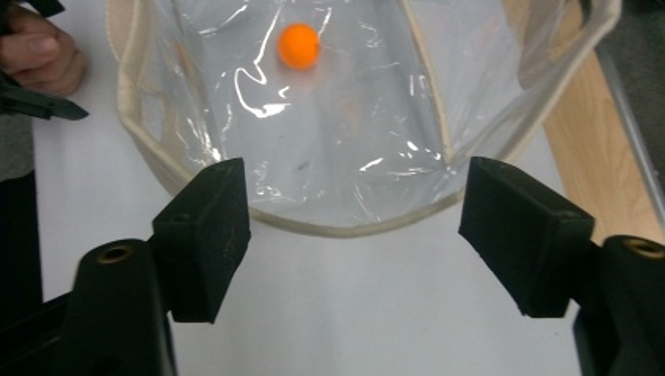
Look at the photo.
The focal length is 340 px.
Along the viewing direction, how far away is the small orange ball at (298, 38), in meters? It's 0.323 m away.
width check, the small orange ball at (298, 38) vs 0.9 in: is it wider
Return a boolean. True
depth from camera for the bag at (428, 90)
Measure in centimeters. 34.4 cm.
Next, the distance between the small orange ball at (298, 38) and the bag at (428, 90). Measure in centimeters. It's about 13.8 cm.
